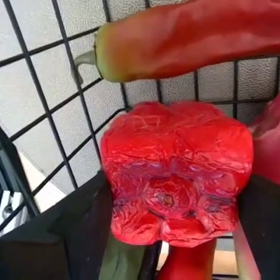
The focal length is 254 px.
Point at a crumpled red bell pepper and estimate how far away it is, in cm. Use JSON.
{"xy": [174, 175], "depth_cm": 9.2}
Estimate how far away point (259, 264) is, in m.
0.083
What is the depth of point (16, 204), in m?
0.248
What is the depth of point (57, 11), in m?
0.151
